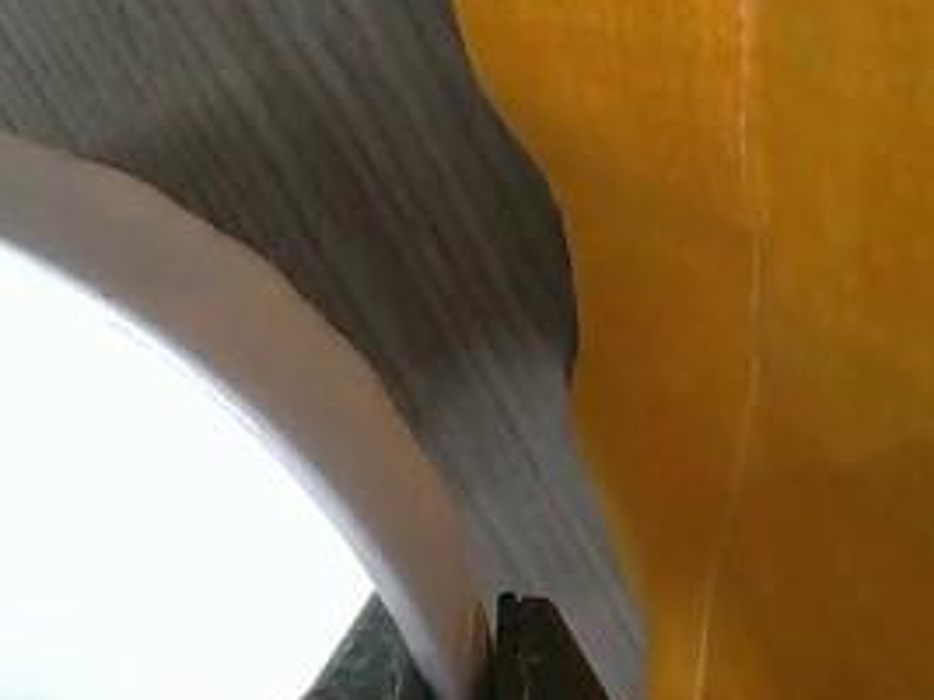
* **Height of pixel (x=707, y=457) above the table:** 3.9 centimetres
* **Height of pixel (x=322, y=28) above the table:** 0.0 centimetres
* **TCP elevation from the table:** 5.1 centimetres
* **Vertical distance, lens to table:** 17.6 centimetres
